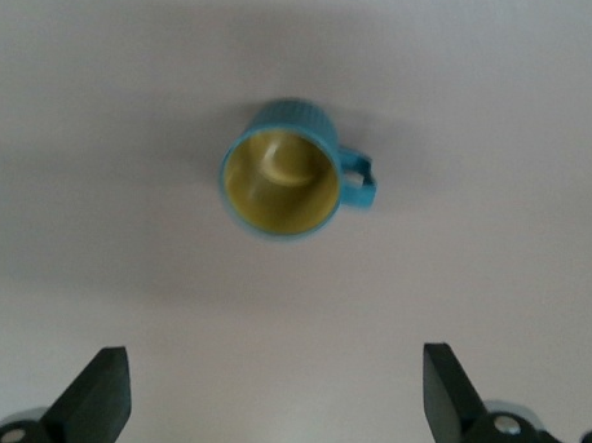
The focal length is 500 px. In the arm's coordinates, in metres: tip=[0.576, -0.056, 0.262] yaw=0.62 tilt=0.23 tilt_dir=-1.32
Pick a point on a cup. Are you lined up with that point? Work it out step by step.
Cup: pixel (287, 175)
Spot straight below the gripper: (320, 139)
Offset right in the picture ≈ -0.028 m
Offset up in the picture ≈ -0.033 m
Picture right, in the arm's axes = (cos(yaw), sin(yaw)) = (cos(0.62), sin(0.62)) = (0.814, 0.581)
Picture up, in the arm's axes = (-sin(yaw), cos(yaw)) = (-0.581, 0.814)
Move = offset right · picture right + offset up · picture up = -0.028 · (0.814, 0.581) + (-0.033) · (-0.581, 0.814) = (-0.004, -0.043) m
Goal = tip + move = (0.576, -0.056) + (-0.004, -0.043) = (0.572, -0.099) m
Length of the move = √((-0.004)² + (-0.043)²) = 0.043 m
Lined up (within 0.02 m)? 0.043 ≥ 0.02, so no
